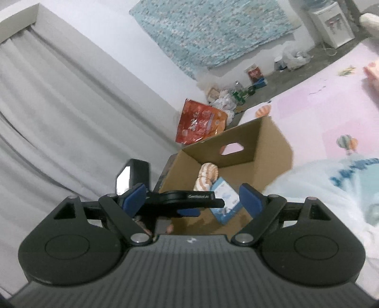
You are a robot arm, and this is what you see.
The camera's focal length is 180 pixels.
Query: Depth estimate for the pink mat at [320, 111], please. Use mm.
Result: 363 millimetres
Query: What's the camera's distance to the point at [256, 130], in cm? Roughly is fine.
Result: 34 centimetres
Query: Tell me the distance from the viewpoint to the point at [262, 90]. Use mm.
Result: 1552 millimetres
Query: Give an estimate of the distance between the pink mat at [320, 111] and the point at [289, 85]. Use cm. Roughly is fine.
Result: 113 centimetres
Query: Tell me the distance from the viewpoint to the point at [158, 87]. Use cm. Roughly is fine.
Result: 175 centimetres
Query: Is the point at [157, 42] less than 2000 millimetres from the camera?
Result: yes
